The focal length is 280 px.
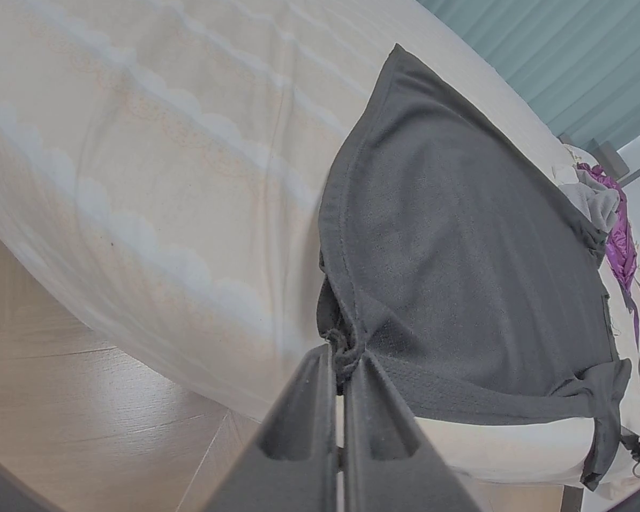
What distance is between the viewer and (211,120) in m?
0.147

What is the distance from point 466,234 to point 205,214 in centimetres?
19.4

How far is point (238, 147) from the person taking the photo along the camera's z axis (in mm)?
150

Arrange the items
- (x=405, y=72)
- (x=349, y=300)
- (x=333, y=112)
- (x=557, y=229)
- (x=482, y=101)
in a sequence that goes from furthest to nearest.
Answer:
(x=482, y=101), (x=557, y=229), (x=405, y=72), (x=333, y=112), (x=349, y=300)

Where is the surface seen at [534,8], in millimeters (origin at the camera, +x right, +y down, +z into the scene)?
(1127, -1258, 835)

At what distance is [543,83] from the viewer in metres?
1.130

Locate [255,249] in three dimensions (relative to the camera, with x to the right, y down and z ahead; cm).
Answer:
(-3.2, -0.3, 13.8)

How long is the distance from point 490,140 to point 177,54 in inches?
16.75

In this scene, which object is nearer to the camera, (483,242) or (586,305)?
(483,242)

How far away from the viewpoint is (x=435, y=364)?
14.7 centimetres

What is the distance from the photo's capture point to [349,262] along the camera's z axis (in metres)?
0.148

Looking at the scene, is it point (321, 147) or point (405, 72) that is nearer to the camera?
point (321, 147)

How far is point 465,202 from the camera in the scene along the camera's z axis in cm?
23.2

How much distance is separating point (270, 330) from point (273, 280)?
0.079 feet

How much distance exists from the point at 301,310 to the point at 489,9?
70.48 inches

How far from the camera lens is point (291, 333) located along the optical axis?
13.5 cm

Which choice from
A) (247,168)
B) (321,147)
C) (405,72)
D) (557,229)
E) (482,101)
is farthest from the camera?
(482,101)

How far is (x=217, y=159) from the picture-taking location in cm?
14.1

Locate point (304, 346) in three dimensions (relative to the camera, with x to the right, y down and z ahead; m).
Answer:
(-0.008, 0.045, 0.137)

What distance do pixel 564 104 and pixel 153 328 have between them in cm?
211.1

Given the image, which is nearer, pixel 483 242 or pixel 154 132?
pixel 154 132

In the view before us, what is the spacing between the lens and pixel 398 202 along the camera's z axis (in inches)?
7.35

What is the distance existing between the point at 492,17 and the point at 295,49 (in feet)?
5.303
